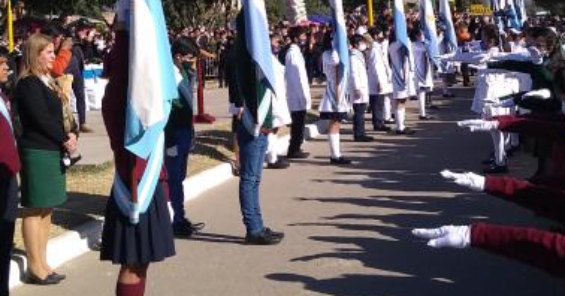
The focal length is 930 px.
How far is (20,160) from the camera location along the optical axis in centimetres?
689

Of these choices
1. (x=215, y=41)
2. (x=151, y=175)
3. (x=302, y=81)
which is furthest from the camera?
(x=215, y=41)

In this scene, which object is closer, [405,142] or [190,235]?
[190,235]

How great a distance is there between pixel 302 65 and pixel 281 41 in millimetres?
4261

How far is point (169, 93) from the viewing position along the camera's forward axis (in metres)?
5.58

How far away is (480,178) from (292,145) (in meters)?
10.1

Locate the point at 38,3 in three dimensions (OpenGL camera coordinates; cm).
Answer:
(-967, 571, -3652)

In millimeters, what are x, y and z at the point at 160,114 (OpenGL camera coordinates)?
(-720, 199, -5473)

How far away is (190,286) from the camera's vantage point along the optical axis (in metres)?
7.04

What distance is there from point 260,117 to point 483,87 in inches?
198

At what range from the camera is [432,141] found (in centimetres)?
1525

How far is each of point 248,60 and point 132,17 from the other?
279cm

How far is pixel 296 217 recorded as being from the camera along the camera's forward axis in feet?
31.2

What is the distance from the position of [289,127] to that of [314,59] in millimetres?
12220

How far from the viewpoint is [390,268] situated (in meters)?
7.35

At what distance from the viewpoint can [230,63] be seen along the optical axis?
36.5ft

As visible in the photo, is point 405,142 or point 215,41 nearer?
point 405,142

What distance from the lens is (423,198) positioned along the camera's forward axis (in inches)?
405

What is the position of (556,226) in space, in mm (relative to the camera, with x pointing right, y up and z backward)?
(1994, -570, -6751)

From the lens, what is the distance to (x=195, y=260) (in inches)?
309

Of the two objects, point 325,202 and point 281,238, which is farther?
point 325,202

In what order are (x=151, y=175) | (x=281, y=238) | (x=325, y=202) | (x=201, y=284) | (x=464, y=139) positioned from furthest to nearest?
(x=464, y=139) → (x=325, y=202) → (x=281, y=238) → (x=201, y=284) → (x=151, y=175)

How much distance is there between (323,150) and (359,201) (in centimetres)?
443
